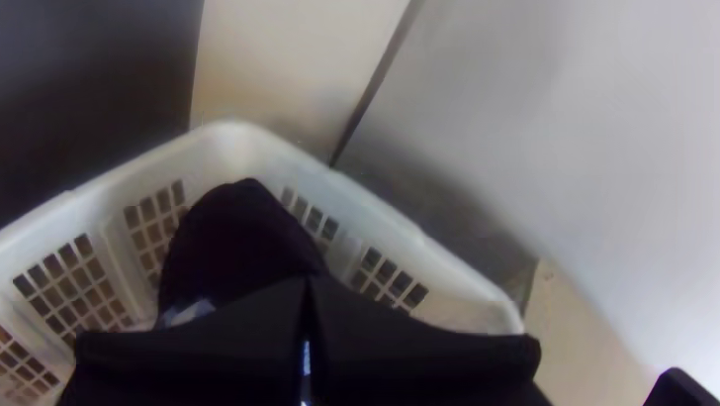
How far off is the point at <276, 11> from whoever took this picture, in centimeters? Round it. From where the picture was taken, the point at <276, 11> is about 66 centimeters away.
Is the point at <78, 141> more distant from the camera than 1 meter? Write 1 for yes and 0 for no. 0
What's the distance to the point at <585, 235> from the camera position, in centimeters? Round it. From the viewpoint of this photo, the point at <585, 235> is 50 centimeters away.
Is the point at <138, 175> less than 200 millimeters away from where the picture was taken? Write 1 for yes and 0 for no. 0
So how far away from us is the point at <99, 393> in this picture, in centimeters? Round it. The point at <99, 393> lies at roughly 3 centimeters from the camera.
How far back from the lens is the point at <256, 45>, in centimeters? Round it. The range from the camera to the point at <256, 45> is 74 centimeters.
